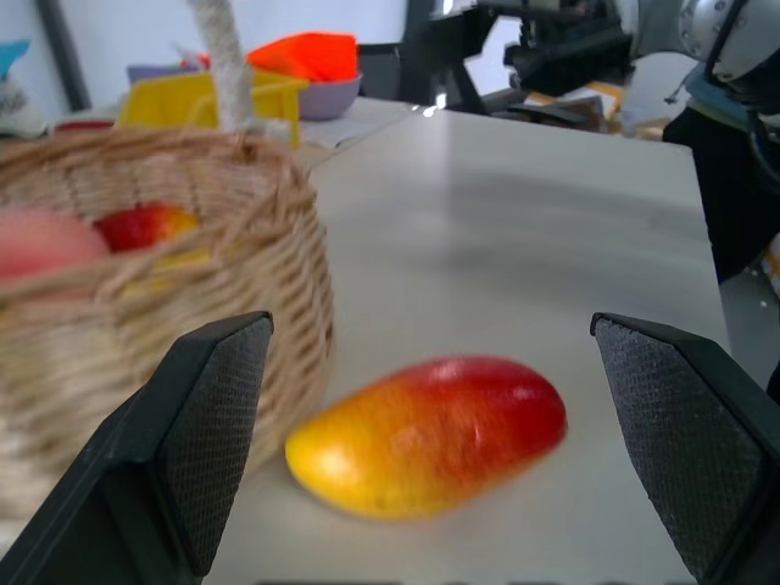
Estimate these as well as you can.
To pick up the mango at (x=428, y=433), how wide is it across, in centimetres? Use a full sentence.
The mango at (x=428, y=433) is roughly 5.3 cm across.
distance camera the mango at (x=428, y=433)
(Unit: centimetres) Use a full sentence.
Relative to the camera, the mango at (x=428, y=433) sits at a depth of 17.2 cm.
